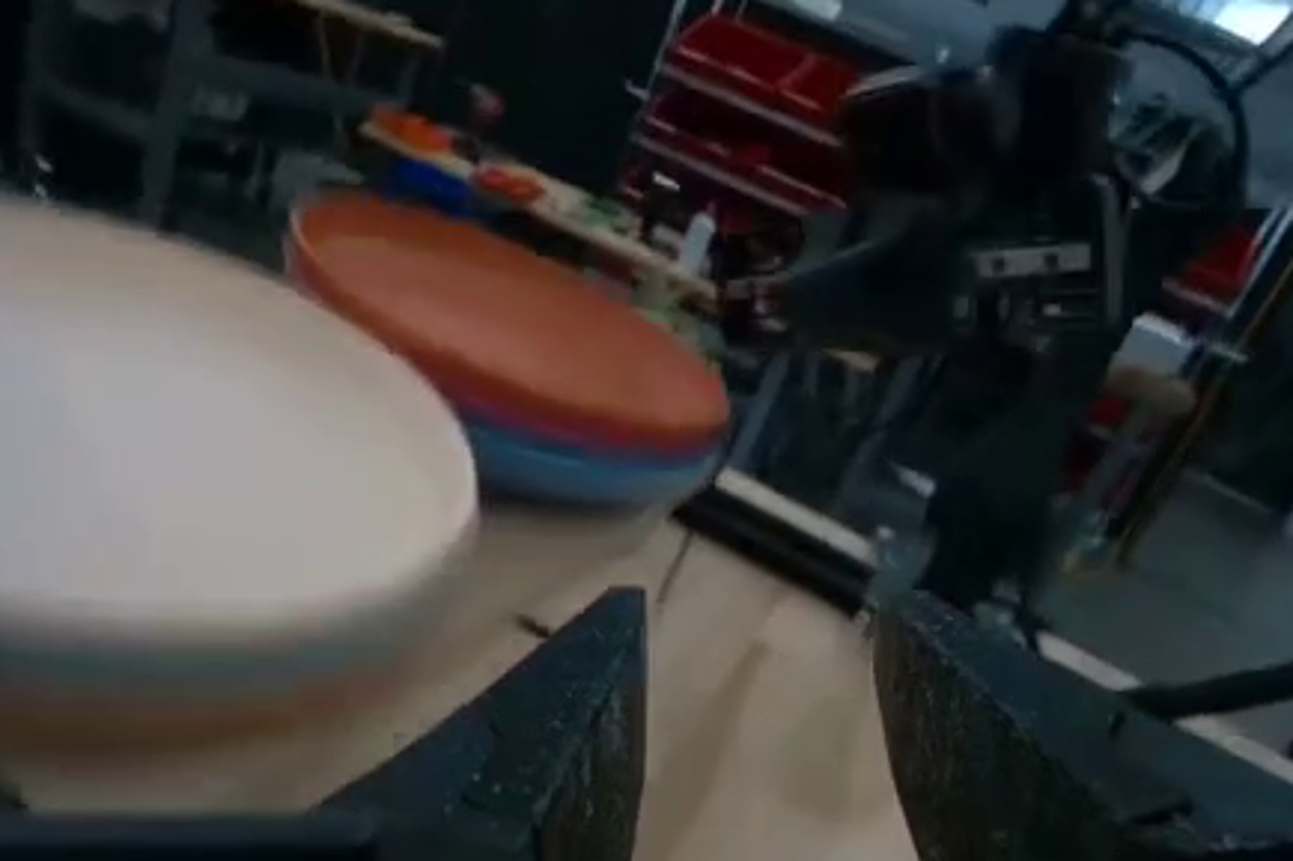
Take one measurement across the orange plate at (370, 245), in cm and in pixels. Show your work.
True span ≈ 18.8 cm
Opposite edges: (293, 237), (723, 428)
Span in the image = √((723 − 293)² + (428 − 237)²) = 471 px
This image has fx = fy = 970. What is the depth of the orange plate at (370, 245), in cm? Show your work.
Depth = focal length × true span / span in the image = 970 × 18.8 / 471 = 38.7 cm
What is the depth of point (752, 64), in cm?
476.7
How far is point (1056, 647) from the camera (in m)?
0.864
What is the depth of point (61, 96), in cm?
360.8
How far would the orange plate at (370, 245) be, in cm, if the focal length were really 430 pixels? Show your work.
Depth = focal length × true span / span in the image = 430 × 18.8 / 471 = 17.2 cm
